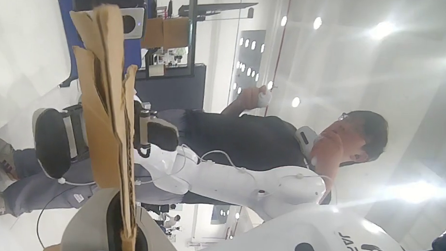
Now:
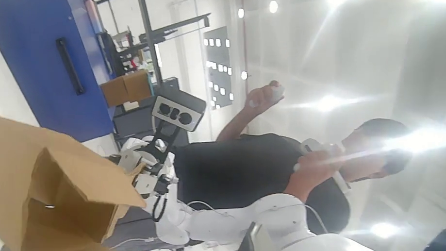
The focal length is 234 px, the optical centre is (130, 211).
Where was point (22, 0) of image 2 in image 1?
out of view
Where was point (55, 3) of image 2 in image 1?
out of view
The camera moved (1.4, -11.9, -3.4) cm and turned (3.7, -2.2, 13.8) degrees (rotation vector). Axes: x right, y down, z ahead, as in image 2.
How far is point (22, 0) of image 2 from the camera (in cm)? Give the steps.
Match in image 1: out of view, so can't triangulate
Depth ≈ 51.9 cm
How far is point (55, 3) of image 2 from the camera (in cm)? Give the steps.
Match in image 1: out of view, so can't triangulate
Depth ≈ 53.5 cm
